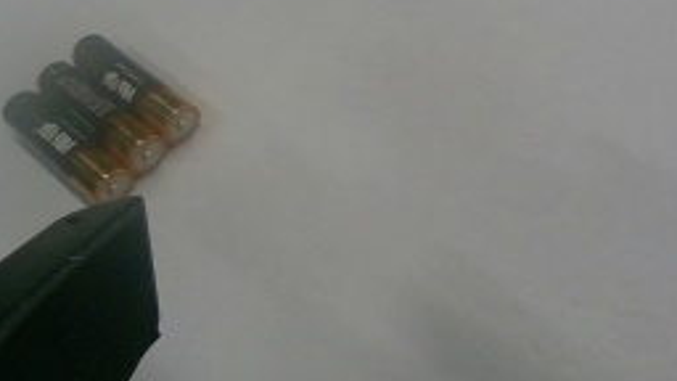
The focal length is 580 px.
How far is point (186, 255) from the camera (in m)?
0.173
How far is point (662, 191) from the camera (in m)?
0.172
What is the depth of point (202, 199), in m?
0.181
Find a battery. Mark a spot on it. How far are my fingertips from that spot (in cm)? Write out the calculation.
Where the fingertips would meet: pixel (425, 223), depth ≈ 11.2 cm
Battery: pixel (115, 72), depth ≈ 18.6 cm
Ahead = object depth - fingertip depth = 18.6 - 11.2 = 7.4 cm
Right of the fingertips ≈ -9.5 cm
Down from the fingertips ≈ -4.5 cm
Distance = √(ahead² + right² + down²) = √(7.4² + (-9.5)² + (-4.5)²) = 12.9 cm
